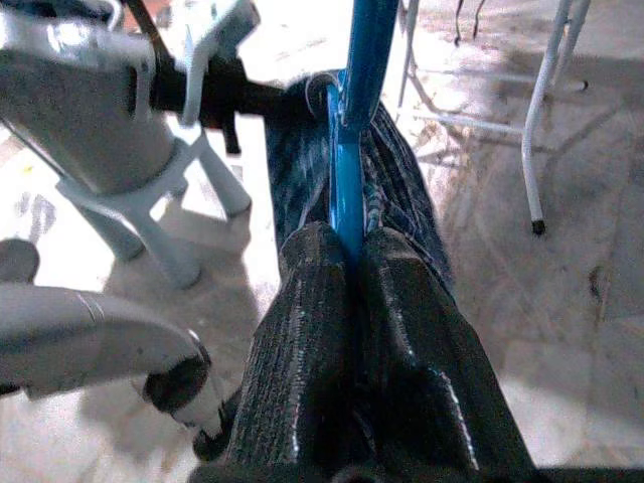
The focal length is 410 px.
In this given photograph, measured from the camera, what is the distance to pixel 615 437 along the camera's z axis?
72.4 cm

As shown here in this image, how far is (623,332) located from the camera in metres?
0.822

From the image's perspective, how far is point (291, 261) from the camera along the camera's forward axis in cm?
8.2

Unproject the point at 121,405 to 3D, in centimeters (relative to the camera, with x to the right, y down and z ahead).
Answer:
(-46.0, 38.4, 93.1)

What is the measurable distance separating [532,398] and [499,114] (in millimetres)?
820

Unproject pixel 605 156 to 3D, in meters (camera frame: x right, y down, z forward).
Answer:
(0.740, -0.212, 1.057)

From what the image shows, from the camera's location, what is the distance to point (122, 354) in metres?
0.380

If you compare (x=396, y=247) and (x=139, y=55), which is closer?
(x=396, y=247)

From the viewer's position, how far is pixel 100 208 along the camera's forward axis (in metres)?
0.908

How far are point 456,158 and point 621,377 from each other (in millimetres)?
645

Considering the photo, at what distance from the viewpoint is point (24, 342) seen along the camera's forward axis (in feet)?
0.961

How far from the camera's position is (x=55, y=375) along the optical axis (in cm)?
32.1

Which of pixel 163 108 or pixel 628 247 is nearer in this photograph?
pixel 163 108

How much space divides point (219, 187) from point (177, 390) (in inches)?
27.17

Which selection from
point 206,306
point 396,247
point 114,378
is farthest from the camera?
point 206,306

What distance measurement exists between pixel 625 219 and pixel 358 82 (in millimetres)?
1112

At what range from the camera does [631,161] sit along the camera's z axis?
1034 mm

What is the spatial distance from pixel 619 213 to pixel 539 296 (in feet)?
0.988

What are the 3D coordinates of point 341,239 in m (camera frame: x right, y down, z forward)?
(0.004, 0.001, 0.090)

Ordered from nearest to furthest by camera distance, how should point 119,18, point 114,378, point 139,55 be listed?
point 139,55
point 114,378
point 119,18

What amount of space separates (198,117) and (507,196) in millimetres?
932

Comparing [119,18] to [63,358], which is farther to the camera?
[119,18]

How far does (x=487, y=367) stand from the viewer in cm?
6.1
